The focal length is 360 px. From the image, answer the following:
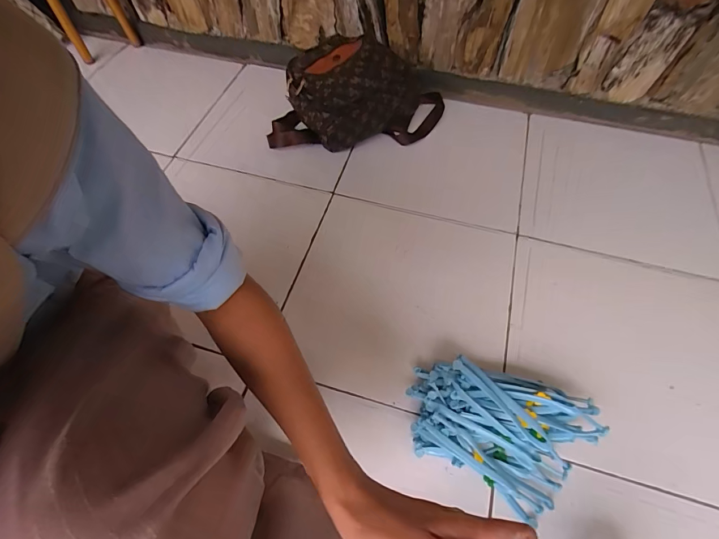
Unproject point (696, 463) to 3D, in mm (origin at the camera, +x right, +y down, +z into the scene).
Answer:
(488, 282, 520)

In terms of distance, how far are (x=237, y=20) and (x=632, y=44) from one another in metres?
0.903

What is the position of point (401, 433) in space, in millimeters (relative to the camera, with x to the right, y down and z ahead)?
(63, 249, 545)

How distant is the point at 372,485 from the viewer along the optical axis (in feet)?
0.804

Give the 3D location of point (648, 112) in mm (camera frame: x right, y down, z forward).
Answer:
(662, -360, 822)

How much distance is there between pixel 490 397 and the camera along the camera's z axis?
0.520 metres

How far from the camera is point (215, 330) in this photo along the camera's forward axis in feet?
0.990

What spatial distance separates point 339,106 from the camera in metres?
0.748

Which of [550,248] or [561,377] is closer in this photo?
[561,377]

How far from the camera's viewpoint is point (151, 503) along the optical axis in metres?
0.162

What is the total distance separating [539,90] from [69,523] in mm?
1035

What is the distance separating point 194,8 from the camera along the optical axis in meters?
0.910

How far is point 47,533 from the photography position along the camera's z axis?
0.145m

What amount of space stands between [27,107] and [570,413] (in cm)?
60.8

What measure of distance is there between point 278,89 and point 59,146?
947mm

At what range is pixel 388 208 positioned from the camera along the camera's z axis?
75.7cm

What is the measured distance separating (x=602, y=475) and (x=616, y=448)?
48 mm

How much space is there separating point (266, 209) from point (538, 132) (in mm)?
719

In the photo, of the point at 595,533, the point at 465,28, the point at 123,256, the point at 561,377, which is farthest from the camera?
the point at 465,28

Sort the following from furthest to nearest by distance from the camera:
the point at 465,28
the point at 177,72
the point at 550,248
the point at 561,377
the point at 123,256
the point at 177,72 > the point at 465,28 > the point at 550,248 > the point at 561,377 > the point at 123,256

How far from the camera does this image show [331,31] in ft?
2.868

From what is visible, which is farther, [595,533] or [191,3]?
[191,3]

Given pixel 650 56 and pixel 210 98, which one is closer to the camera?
pixel 650 56
